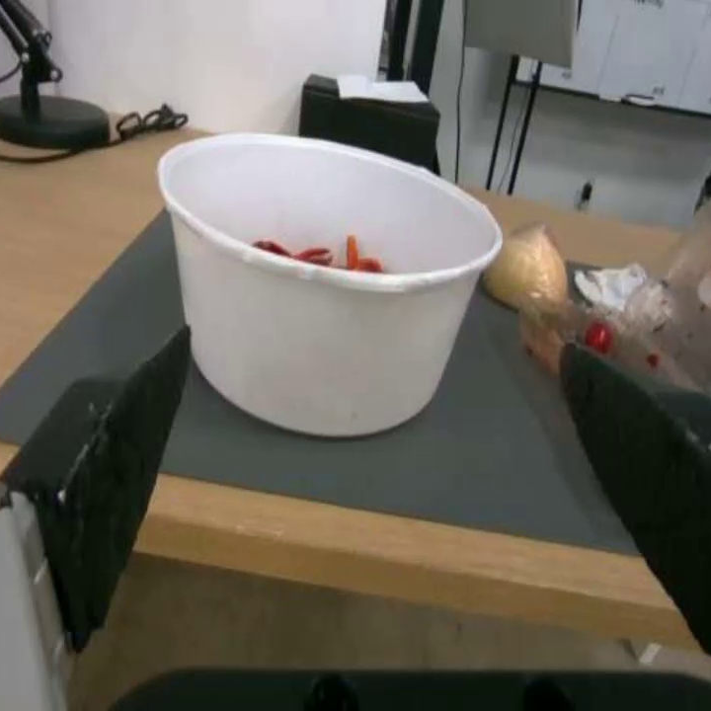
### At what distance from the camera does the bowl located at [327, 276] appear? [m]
The bowl located at [327, 276] has a depth from the camera of 0.225 m.

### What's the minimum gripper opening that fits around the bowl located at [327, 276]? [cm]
To fit around the bowl located at [327, 276], the fingers should spread 17.1 cm.

